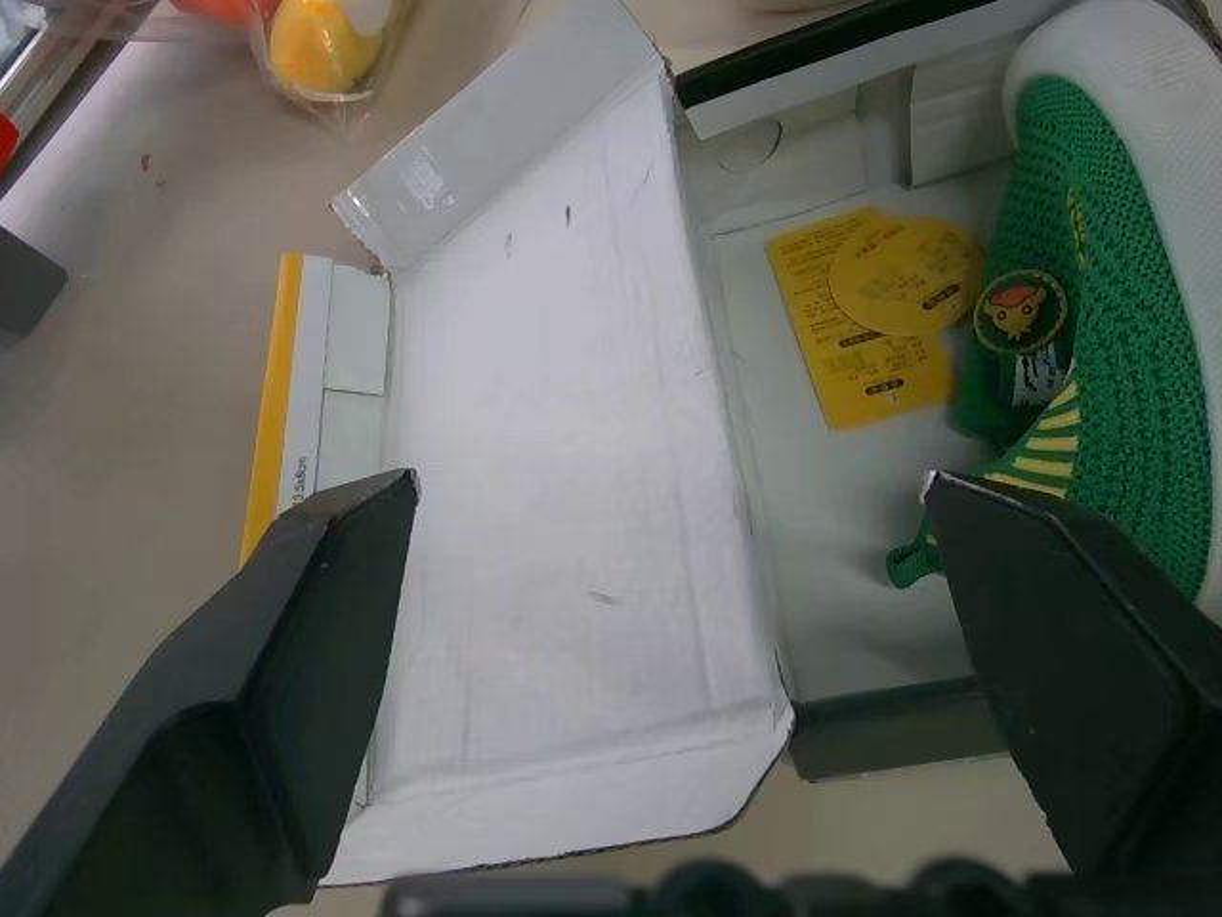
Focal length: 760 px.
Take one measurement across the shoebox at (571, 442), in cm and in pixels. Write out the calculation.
Physical size: about 20.2 cm
Endpoints: (258, 444), (970, 440)
Size in the image = sqrt((970 - 258)^2 + (444 - 440)^2) = 712 px
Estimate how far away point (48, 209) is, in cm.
38.2
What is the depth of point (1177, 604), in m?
0.07
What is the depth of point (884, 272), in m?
0.23
